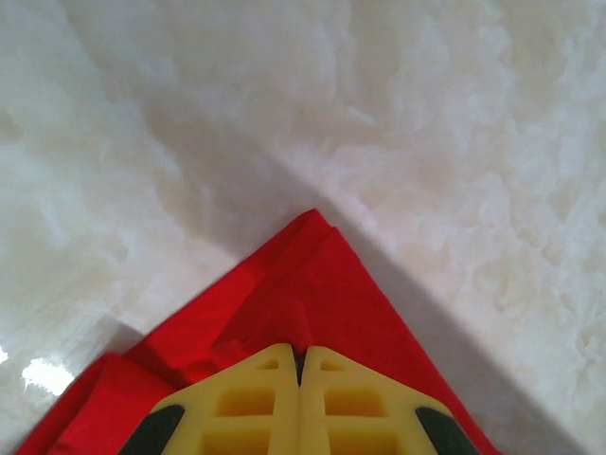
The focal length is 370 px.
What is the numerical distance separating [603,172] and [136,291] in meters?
0.27

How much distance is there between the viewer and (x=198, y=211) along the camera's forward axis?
5.92 inches

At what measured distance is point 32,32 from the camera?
0.404 feet

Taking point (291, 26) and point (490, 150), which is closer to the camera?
point (291, 26)

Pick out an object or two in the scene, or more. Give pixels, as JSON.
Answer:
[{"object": "red cloth", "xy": [303, 313]}]

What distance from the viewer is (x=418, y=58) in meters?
0.17

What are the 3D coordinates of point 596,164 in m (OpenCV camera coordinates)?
(0.182, -0.040, 0.224)

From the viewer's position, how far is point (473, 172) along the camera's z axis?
0.19m

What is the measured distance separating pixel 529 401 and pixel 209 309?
0.716 feet

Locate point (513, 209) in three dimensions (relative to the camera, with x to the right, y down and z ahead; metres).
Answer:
(0.122, -0.012, 0.207)

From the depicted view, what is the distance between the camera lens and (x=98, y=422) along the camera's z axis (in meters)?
0.14

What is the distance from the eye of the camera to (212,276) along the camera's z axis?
156 millimetres

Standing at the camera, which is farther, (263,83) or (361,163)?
(361,163)

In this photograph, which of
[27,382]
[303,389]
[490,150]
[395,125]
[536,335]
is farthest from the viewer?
[536,335]

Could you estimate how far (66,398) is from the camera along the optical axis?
141 millimetres

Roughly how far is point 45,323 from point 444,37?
0.21m

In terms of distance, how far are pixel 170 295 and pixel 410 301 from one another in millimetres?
118

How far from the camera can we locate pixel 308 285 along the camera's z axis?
0.16 meters
